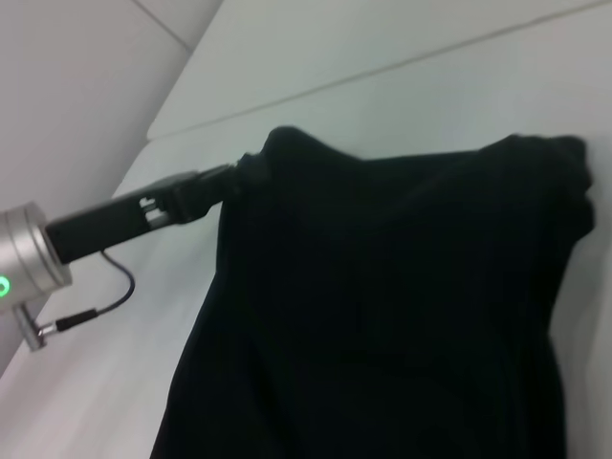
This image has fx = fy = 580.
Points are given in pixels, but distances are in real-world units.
1. Measure the straight-line distance from the point at <348, 172> to the point at <473, 442>. Round it.
0.21 metres
2. Taking depth into account, what's the distance between the point at <72, 62> and the point at <327, 432>? Round it.
0.69 metres
3. Between the point at <327, 432> and the point at <72, 62>, which is further from where the shot was taken?
the point at <72, 62>
4. I'd like to know the distance between the point at <319, 183> and the point at <253, 31>. Round it.
0.41 metres
